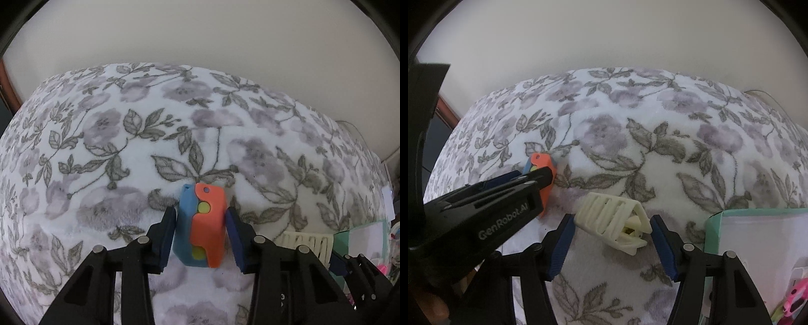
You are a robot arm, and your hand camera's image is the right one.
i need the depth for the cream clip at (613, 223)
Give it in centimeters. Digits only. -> 9.5
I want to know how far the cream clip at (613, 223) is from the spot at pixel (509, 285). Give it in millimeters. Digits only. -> 75
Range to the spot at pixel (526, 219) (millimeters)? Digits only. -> 70
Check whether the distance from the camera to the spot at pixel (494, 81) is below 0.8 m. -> yes
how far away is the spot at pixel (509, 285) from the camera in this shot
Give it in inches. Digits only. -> 2.0
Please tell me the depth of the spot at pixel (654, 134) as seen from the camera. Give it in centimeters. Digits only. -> 16.9
